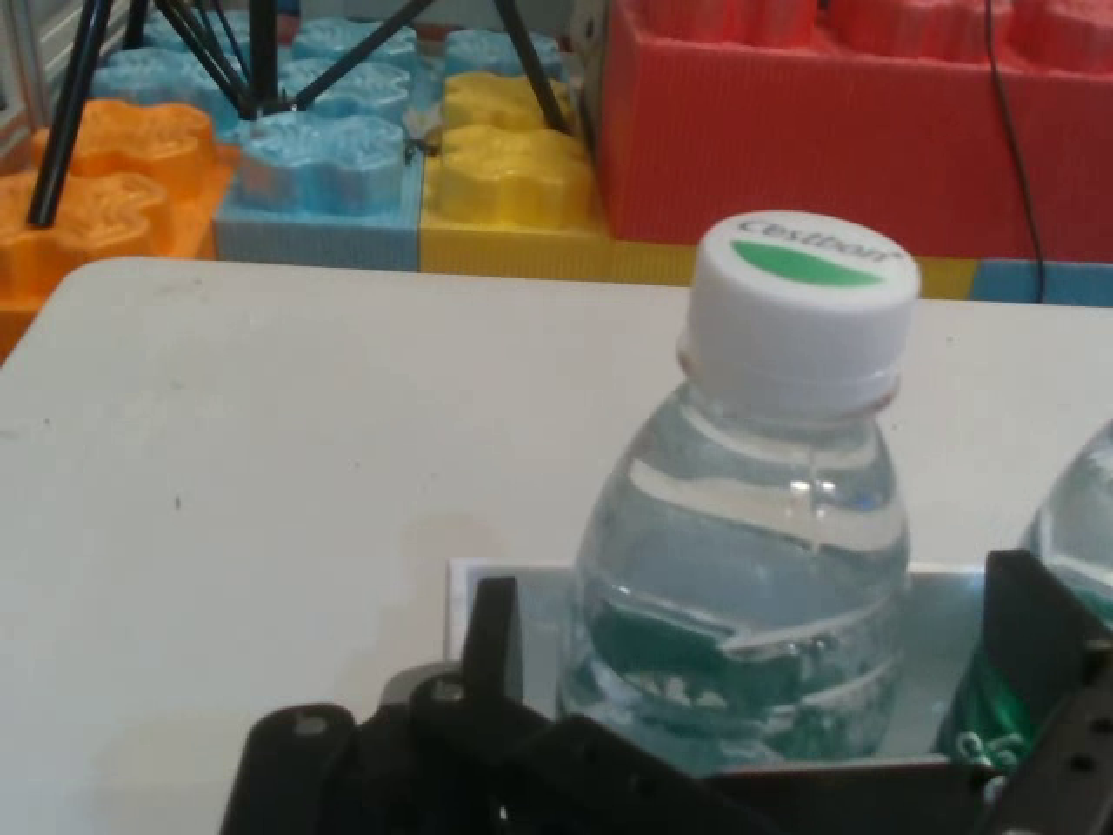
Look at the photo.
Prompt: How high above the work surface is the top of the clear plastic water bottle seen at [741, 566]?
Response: It reaches 0.188 m.

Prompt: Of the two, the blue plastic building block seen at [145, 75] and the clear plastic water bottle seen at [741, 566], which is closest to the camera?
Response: The clear plastic water bottle is closest.

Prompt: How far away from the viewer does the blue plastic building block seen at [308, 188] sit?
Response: The depth is 0.795 m.

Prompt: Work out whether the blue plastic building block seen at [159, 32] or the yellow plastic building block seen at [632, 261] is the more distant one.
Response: The farther one is the blue plastic building block.

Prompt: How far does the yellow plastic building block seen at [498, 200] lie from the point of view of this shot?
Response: About 0.809 m.

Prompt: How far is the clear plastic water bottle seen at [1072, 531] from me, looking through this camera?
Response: Looks like 0.201 m.

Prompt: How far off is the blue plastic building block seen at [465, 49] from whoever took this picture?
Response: Roughly 1.067 m.

